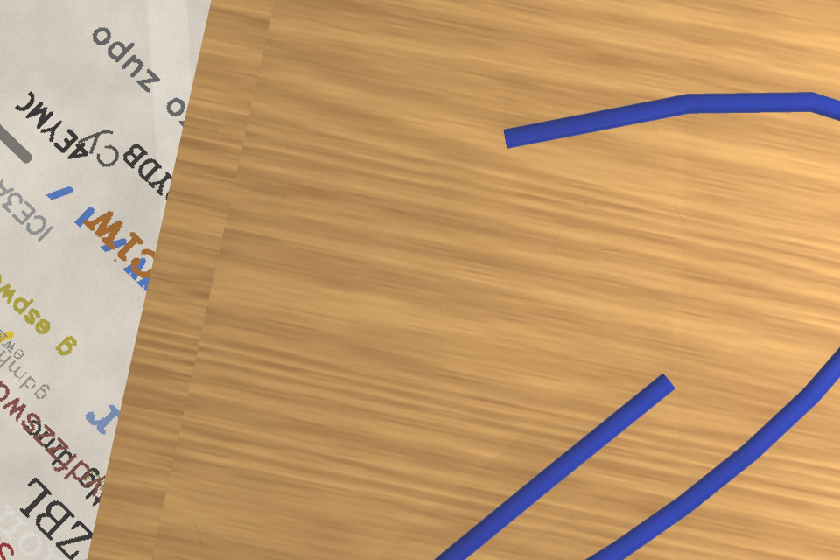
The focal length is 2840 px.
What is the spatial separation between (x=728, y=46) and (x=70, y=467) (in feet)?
1.853

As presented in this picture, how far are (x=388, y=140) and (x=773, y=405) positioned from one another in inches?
4.64

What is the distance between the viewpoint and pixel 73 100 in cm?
123.7

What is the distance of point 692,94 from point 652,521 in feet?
0.354

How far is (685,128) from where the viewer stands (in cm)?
71.9

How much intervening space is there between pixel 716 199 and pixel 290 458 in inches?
4.93

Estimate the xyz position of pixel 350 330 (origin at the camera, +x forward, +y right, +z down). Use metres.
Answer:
(0.716, -0.018, 0.013)

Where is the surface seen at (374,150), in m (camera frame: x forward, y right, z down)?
(0.721, -0.012, -0.033)

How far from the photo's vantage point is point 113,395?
1.221 metres

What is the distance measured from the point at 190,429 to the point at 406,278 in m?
0.066

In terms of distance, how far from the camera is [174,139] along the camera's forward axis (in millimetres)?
1233

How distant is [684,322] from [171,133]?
55.4cm

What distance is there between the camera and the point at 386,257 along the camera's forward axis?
718 mm

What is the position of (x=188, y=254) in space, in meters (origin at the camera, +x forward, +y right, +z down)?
(0.719, -0.059, -0.007)

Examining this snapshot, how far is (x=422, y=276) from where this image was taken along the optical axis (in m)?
0.717

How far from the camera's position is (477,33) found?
72.4cm

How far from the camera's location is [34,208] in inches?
48.49

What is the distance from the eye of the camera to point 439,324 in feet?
2.347
